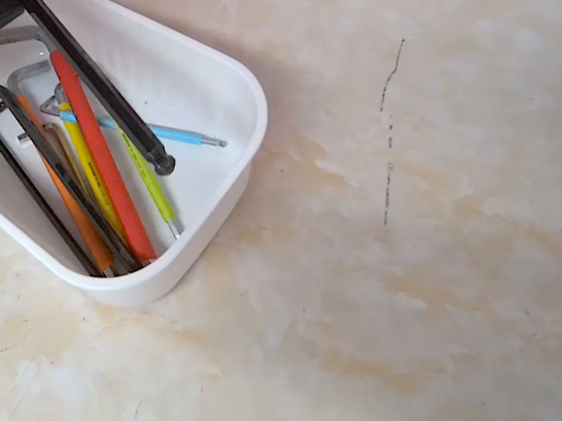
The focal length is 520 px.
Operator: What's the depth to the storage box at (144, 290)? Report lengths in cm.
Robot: Depth: 29.9 centimeters.
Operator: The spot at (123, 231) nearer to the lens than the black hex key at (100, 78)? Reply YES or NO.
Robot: NO
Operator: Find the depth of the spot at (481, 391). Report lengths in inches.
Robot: 12.8 inches from the camera.
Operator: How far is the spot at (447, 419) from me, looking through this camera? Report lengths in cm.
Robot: I'd estimate 31.6 centimeters.
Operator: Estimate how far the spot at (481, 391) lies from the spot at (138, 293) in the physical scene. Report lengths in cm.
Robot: Just about 18.8 centimeters.
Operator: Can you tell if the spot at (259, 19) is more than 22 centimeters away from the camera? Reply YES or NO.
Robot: YES
